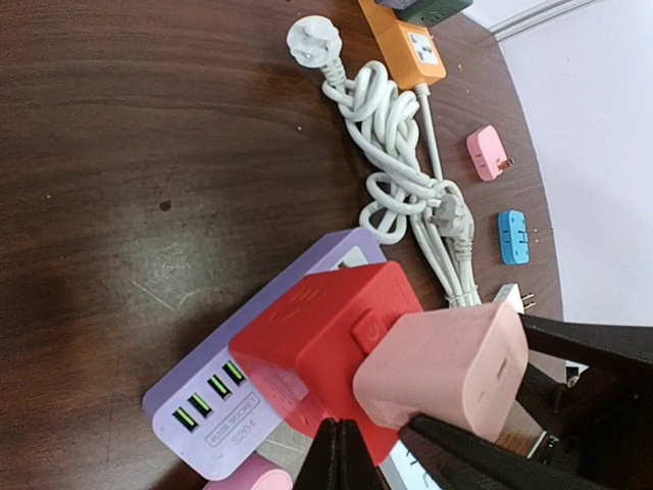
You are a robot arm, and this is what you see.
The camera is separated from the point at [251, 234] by 191 mm.
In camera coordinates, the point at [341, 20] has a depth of 258 mm.
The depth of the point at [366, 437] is 108 mm.
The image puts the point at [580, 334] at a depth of 95 mm.
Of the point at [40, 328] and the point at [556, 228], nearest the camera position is the point at [40, 328].
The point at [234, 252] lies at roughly 183 mm from the camera.
